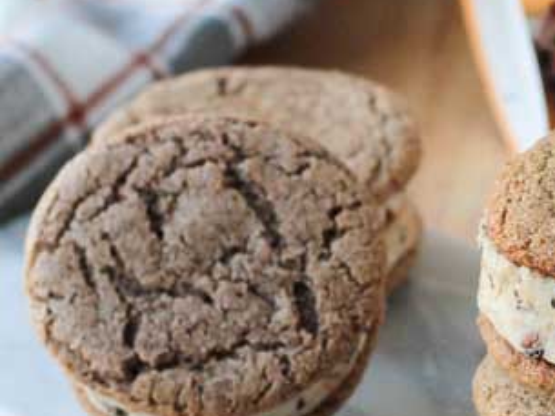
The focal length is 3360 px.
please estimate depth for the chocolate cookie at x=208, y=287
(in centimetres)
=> 75.2 cm
